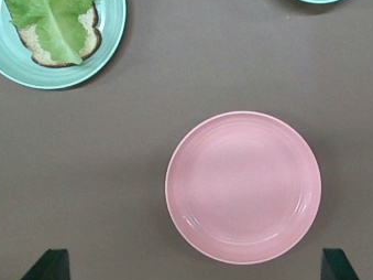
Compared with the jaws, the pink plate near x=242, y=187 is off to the right.
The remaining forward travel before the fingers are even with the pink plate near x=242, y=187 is 39.1 centimetres.
